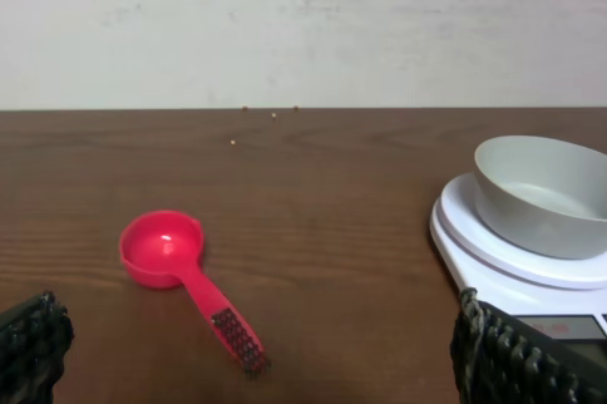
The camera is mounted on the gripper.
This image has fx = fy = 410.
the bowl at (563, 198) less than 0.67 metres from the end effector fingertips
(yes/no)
Yes

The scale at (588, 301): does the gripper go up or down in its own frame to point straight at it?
In the end effector's frame, the vertical direction toward the scale at (588, 301) is down.

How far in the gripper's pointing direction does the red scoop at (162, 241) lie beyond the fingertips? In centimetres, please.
21.5 centimetres forward.

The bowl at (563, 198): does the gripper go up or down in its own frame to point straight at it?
In the end effector's frame, pointing straight at the bowl at (563, 198) requires the gripper to move down.

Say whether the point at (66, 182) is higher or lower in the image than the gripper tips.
In the image, the point at (66, 182) appears higher than the gripper tips.

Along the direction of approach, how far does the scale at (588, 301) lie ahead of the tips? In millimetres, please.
142 millimetres.

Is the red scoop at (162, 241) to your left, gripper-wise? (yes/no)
Yes

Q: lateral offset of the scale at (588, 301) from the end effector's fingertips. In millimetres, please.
225 millimetres to the right, roughly.

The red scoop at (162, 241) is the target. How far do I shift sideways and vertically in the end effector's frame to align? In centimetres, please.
It's 8.6 centimetres to the left and 12.7 centimetres down.

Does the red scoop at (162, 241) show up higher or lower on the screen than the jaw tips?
In the photo, the red scoop at (162, 241) appears higher than the jaw tips.

